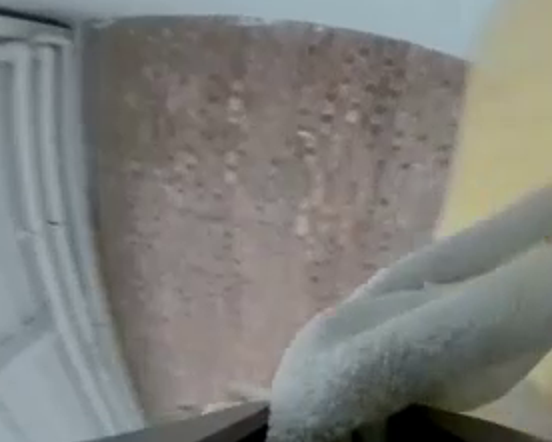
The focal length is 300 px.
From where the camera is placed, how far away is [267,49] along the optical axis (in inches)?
54.78

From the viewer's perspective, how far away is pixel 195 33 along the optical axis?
144.8 centimetres

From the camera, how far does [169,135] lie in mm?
1654

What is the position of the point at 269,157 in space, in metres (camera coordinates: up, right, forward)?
(0.326, -0.039, 1.555)

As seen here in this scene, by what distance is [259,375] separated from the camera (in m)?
2.059

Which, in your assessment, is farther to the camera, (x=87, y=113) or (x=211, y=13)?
(x=87, y=113)

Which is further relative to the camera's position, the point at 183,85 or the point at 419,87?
the point at 183,85

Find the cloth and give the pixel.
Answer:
[437, 311]

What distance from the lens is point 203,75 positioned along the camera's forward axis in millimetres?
1506

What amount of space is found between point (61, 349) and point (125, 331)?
50.3 centimetres

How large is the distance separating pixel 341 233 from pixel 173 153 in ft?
3.345

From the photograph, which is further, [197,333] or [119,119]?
[197,333]

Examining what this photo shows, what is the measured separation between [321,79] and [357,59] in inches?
7.50

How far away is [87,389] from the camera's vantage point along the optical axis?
203.5 cm

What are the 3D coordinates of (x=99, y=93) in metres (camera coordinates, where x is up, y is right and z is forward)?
(0.758, -1.055, 1.680)

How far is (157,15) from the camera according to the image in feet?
4.799

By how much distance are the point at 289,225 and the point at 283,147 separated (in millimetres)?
413

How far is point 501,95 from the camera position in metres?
0.257
